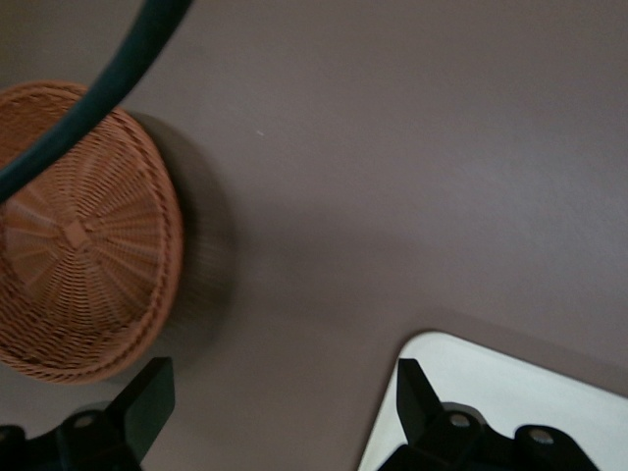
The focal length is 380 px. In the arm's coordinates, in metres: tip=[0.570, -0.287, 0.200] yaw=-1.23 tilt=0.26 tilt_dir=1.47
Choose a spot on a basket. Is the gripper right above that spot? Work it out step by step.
Basket: pixel (92, 231)
Spot straight below the gripper: (353, 285)
Offset right in the picture ≈ -0.271 m
Offset up in the picture ≈ 0.052 m
Picture right, in the arm's axes = (cos(yaw), sin(yaw)) = (cos(-1.23), sin(-1.23)) = (0.334, -0.942)
Picture up, in the arm's axes = (-sin(yaw), cos(yaw)) = (0.942, 0.334)
Move = offset right · picture right + offset up · picture up = -0.271 · (0.334, -0.942) + 0.052 · (0.942, 0.334) = (-0.042, 0.273) m
Goal = tip + move = (0.570, -0.287) + (-0.042, 0.273) = (0.528, -0.014) m
Distance to move = √((-0.042)² + 0.273²) = 0.276 m
Lined up (within 0.02 m)? 0.276 ≥ 0.02, so no
